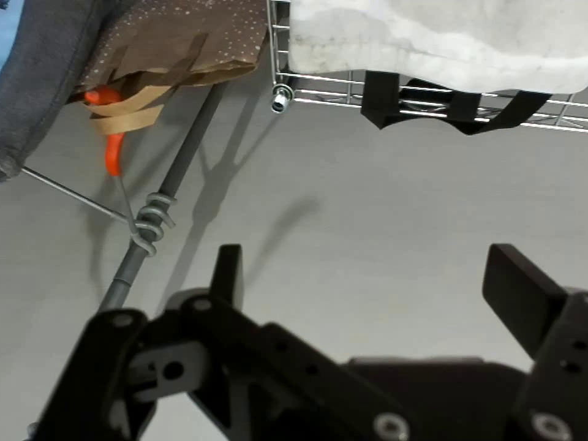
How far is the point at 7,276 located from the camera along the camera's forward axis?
91.6 cm

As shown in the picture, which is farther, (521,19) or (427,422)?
(521,19)

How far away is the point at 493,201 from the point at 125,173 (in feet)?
2.624

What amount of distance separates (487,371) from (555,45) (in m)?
0.427

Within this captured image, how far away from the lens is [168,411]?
671 millimetres

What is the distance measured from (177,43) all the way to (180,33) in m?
0.022

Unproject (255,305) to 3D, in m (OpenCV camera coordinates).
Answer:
(-0.066, 0.145, 0.766)

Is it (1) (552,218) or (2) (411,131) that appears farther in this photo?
(2) (411,131)

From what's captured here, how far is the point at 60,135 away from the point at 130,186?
14.63 inches

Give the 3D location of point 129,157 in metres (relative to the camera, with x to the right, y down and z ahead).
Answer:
(-0.404, -0.156, 1.095)

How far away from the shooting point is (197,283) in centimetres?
81.7

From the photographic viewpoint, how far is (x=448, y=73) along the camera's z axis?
1.502 ft

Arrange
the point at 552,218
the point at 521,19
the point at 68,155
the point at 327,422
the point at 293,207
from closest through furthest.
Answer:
the point at 327,422
the point at 521,19
the point at 552,218
the point at 293,207
the point at 68,155

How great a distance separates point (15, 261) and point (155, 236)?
0.430 metres

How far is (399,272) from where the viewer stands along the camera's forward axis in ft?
2.484

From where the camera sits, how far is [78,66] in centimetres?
53.6

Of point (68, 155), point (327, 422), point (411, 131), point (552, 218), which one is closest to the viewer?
point (327, 422)

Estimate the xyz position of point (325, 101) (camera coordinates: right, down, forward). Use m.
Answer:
(0.040, -0.152, 0.578)

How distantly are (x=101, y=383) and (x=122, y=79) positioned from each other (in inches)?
19.63

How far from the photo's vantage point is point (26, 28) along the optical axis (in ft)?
1.790

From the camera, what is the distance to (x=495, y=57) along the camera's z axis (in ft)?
1.411

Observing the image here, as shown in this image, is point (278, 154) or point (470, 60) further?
point (278, 154)

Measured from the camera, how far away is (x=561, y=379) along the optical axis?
83 millimetres
